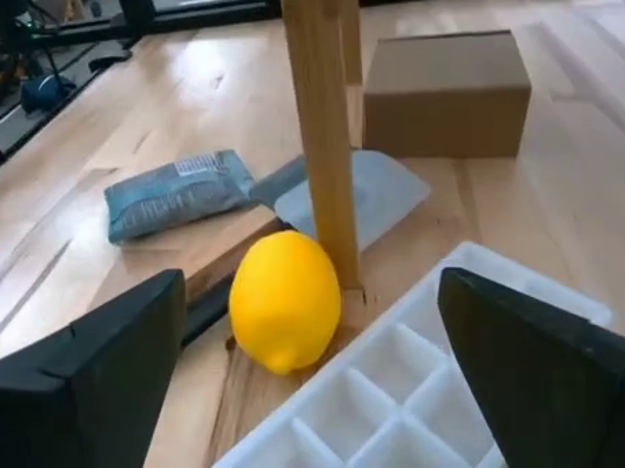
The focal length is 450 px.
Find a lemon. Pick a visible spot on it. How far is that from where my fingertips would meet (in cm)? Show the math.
Where the fingertips would meet: pixel (314, 296), depth ≈ 10.9 cm
Lemon: pixel (285, 300), depth ≈ 18.2 cm
Ahead = object depth - fingertip depth = 18.2 - 10.9 = 7.3 cm
Right of the fingertips ≈ -0.5 cm
Down from the fingertips ≈ 1.4 cm
Straight-line distance = √(ahead² + right² + down²) = √(7.3² + (-0.5)² + 1.4²) = 7.4 cm
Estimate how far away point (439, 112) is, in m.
0.297
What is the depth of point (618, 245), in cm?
23.4
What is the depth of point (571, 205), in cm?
26.3
